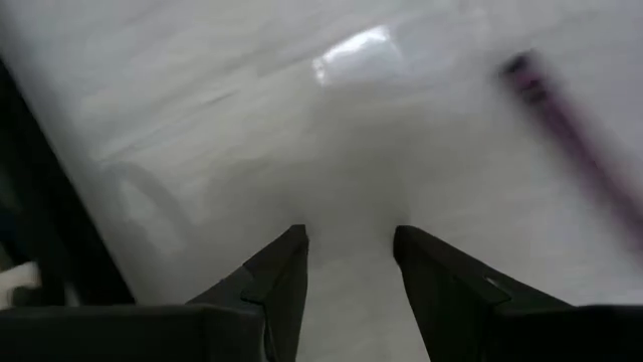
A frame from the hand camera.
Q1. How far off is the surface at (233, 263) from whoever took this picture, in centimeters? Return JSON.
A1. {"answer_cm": 11.2}

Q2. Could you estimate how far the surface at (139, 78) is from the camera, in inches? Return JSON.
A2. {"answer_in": 4.0}

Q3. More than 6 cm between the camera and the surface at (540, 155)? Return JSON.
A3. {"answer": true}

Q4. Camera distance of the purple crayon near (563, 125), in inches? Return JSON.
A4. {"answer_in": 3.7}

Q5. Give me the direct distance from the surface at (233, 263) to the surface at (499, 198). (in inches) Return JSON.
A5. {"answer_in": 3.5}

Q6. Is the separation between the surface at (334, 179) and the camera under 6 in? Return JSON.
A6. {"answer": true}

